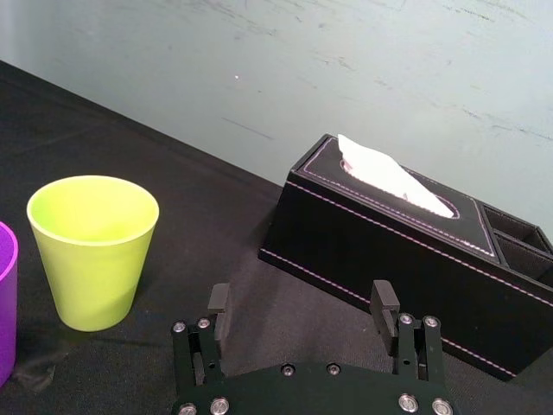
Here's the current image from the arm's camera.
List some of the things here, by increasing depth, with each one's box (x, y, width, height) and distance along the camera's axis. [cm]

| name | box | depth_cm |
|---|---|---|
| purple plastic cup | [0, 222, 18, 164] | 15.2 |
| yellow-green plastic cup | [27, 176, 132, 155] | 21.8 |
| black leather tissue box | [259, 135, 294, 245] | 24.6 |
| white tissue | [338, 135, 116, 83] | 29.9 |

